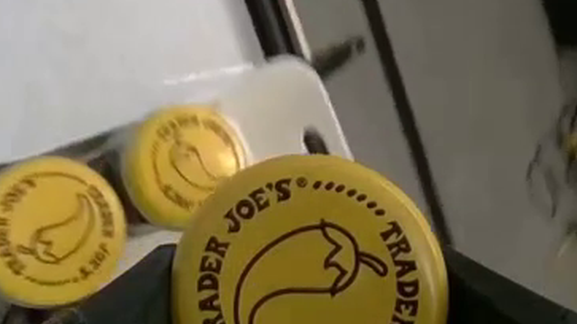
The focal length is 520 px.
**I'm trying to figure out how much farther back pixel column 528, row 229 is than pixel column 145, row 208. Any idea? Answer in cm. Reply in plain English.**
Close to 177.8cm.

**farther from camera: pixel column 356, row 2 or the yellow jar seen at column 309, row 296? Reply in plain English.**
Pixel column 356, row 2 sits farther back.

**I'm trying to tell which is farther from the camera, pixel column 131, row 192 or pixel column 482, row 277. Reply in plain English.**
Pixel column 131, row 192, it's more distant.

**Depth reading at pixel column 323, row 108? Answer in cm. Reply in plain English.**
Depth: 28.4cm.

